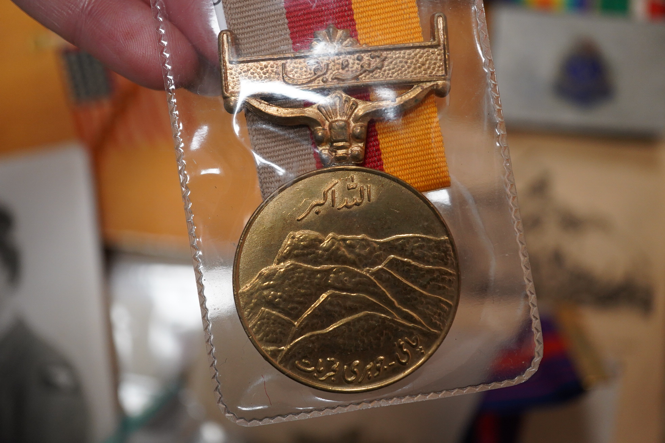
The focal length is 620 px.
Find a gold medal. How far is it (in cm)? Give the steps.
Position in the image: (344, 224)
Opposite edges: (336, 30), (350, 389)
Span in pixels = √((350 - 336)² + (389 - 30)²) = 359 px
Physical span ≈ 5.7 cm
Distance from the camera = focal length · physical span / span in pixels = 620 · 5.7 / 359 = 9.8 cm
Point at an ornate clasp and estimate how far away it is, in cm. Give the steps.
Position in the image: (333, 79)
Opposite edges: (223, 93), (449, 75)
Span in pixels = √((449 - 223)² + (93 - 75)²) = 227 px
Physical span ≈ 3.6 cm
Distance from the camera = focal length · physical span / span in pixels = 620 · 3.6 / 227 = 9.8 cm
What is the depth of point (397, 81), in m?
0.100
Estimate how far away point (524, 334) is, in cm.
10.3
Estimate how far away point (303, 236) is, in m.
0.097
